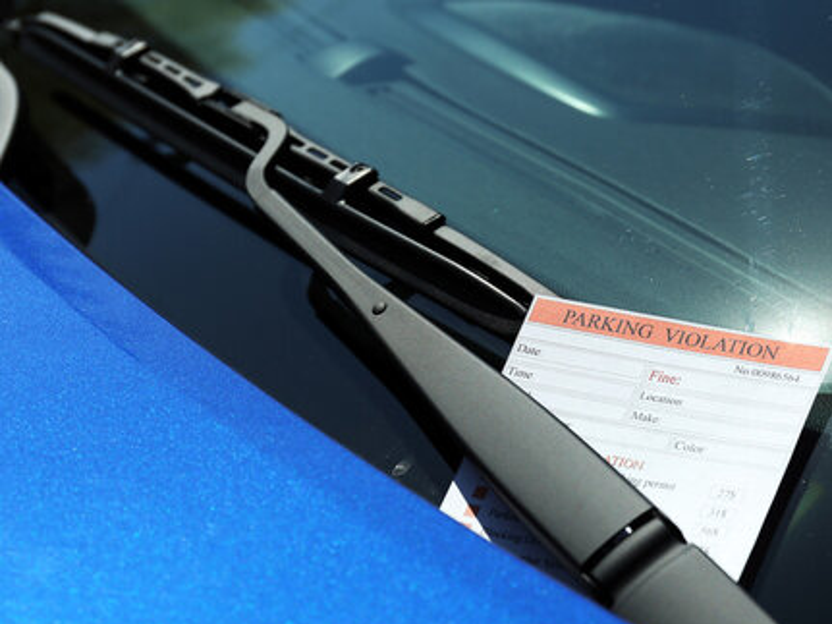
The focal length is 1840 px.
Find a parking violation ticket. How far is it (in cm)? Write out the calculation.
Position in the image: (659, 418)
Endpoints: (466, 464), (802, 422)
Size in pixels = √((802 − 466)² + (464 − 422)²) = 339 px
True size ≈ 11.5 cm
Distance = focal length × true size / size in pixels = 1840 × 11.5 / 339 = 62.4 cm
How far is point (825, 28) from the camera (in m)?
0.743
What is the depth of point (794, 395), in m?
0.623
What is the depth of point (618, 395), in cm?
63.2
